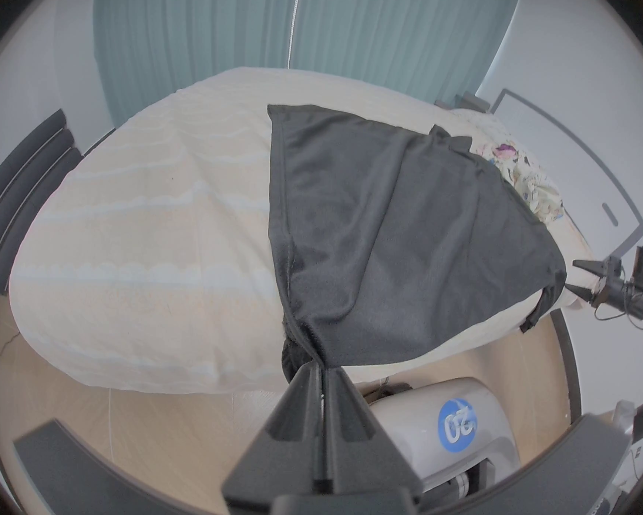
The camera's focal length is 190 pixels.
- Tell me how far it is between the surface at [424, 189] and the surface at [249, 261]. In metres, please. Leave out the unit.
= 0.231
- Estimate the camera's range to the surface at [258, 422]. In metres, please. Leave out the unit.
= 0.361
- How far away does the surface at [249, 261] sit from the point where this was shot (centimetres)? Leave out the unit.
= 12.7
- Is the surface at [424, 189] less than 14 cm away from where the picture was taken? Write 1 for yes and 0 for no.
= 0
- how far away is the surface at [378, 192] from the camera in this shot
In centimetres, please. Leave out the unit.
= 19.5
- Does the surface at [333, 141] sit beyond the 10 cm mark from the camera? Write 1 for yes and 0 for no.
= 1
